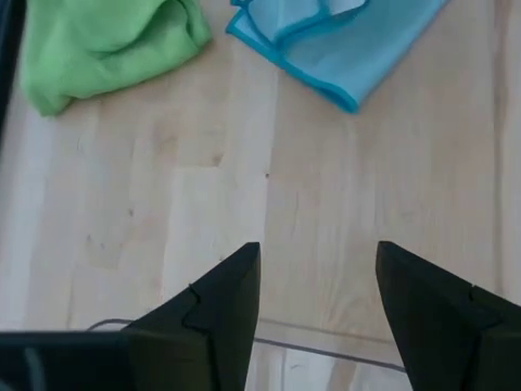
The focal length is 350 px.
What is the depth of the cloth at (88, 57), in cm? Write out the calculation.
True span ≈ 17.2 cm
Edges: (23, 57), (192, 57)
Span in pixels = 192 - 23 = 169 px
Depth = focal length * true span / span in pixels = 350 * 17.2 / 169 = 35.6 cm
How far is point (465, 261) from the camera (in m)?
0.277
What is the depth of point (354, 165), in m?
0.304
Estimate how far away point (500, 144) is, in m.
0.284
